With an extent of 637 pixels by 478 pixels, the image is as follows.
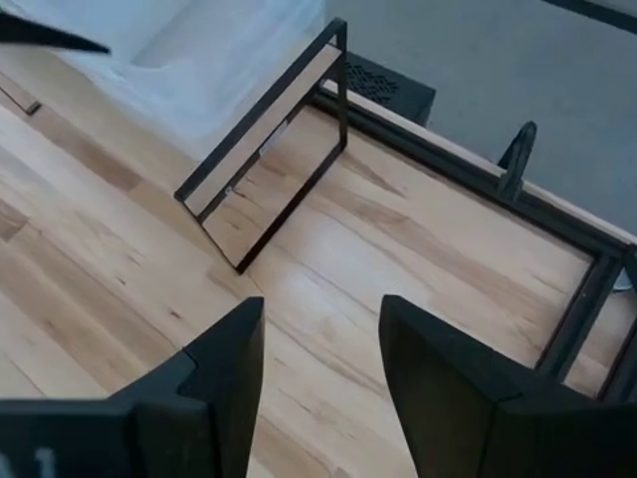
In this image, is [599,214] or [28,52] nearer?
[28,52]

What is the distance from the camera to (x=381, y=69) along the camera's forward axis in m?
0.904

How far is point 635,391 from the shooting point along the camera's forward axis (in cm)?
39.9

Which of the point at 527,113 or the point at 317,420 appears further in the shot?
the point at 527,113

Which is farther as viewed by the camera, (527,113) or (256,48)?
(527,113)

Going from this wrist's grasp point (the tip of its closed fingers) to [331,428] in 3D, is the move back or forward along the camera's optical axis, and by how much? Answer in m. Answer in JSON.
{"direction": "forward", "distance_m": 0.301}

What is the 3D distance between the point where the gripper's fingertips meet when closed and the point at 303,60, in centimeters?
29.0

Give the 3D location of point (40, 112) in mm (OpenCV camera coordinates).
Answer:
(-387, -177, 572)

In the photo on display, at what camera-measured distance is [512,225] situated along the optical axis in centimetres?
47.8

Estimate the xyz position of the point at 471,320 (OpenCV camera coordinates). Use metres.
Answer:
(0.151, 0.081, 0.442)

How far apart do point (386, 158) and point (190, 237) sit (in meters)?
0.246

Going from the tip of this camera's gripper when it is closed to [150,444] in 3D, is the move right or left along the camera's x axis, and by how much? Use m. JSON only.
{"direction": "left", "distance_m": 0.018}

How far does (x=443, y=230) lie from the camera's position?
479 millimetres

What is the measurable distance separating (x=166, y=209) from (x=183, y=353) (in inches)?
18.28

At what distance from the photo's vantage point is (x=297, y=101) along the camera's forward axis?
1.195 ft

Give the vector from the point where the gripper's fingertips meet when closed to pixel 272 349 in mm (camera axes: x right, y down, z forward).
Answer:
(-49, 93, 330)

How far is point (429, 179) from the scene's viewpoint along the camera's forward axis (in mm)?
502

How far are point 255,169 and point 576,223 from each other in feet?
1.149

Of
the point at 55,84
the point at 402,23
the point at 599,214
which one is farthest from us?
the point at 402,23

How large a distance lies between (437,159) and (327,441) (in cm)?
31.9

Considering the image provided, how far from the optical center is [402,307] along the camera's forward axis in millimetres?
98

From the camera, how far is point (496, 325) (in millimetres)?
440

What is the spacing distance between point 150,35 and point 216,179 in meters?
0.162

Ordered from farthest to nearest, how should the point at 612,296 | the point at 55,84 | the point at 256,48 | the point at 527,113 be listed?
the point at 527,113 > the point at 612,296 > the point at 55,84 > the point at 256,48

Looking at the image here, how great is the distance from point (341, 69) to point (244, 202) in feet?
0.616

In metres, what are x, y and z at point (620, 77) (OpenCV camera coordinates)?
(0.991, -0.532, 1.502)

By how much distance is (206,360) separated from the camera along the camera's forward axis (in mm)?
71
